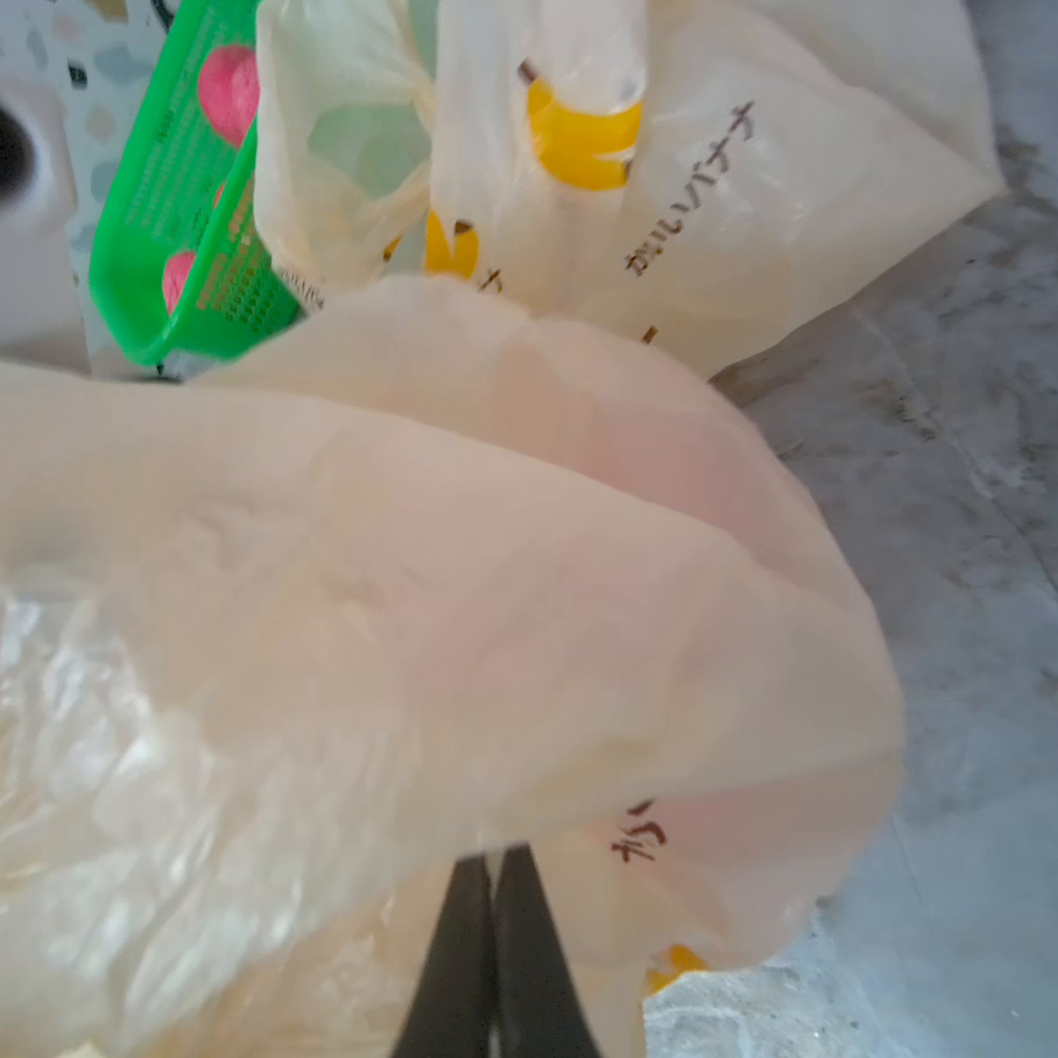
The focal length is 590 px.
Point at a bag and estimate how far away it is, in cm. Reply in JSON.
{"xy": [680, 189], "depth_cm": 21.2}
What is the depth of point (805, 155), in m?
0.20
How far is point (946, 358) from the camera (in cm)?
22.0
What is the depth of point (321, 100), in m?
0.35
